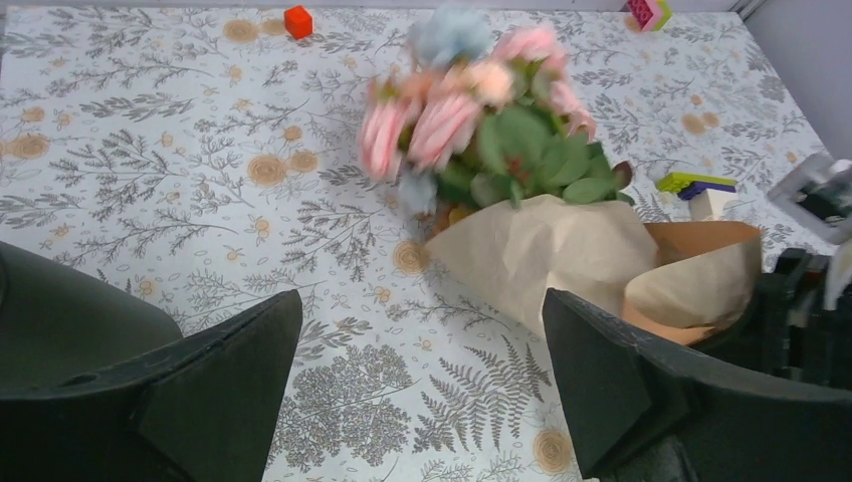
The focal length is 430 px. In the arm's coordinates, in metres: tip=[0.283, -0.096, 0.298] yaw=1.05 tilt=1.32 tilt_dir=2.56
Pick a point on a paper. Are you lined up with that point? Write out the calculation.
Paper: at (664, 273)
Where the gripper would land if it went straight down: (358, 392)
Offset right in the image ≈ 0.169 m
Offset up in the image ≈ 0.051 m
Image right, in the arm's axes = (cos(yaw), sin(yaw)) = (cos(1.05), sin(1.05)) = (0.498, 0.867)
Image up, in the arm's axes = (-sin(yaw), cos(yaw)) = (-0.867, 0.498)
Move = offset right · image right + offset up · image up = 0.169 · (0.498, 0.867) + 0.051 · (-0.867, 0.498) = (0.040, 0.172) m
New position = tip + move = (0.283, -0.096) + (0.040, 0.172) = (0.323, 0.076) m
Length of the move = √(0.040² + 0.172²) = 0.177 m
Lined up (within 0.02 m)? 0.177 ≥ 0.02, so no
